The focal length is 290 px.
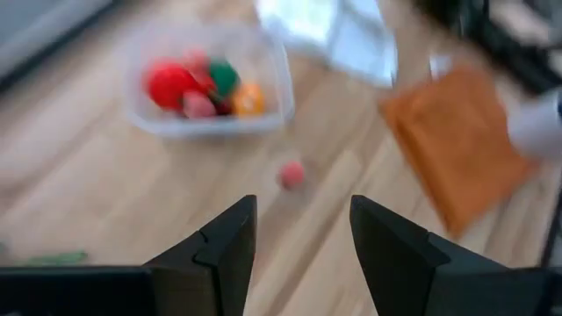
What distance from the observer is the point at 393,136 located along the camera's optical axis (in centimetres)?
44.1

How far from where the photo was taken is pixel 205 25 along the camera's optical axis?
405 millimetres

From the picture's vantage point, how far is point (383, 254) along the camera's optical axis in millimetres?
80

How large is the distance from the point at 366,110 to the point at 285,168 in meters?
0.170

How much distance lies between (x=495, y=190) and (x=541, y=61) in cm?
30.4

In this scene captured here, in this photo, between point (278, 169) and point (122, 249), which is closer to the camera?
point (122, 249)

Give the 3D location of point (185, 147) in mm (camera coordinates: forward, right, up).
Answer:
(356, -122, 16)

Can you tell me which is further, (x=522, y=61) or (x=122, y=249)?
(x=522, y=61)

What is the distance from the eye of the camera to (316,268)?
0.360m

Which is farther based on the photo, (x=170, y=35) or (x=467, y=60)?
(x=467, y=60)

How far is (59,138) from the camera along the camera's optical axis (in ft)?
1.058

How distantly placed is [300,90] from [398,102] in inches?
6.43

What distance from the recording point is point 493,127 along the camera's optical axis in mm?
493

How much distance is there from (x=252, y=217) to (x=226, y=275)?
0.027 metres

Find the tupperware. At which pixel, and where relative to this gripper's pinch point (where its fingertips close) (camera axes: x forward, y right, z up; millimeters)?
(206, 88), offset (230, -101, 106)

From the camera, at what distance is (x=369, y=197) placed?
405 mm

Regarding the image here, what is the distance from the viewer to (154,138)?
35.0cm

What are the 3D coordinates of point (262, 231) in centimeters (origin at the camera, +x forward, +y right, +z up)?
(35.5, -2.5, -8.8)
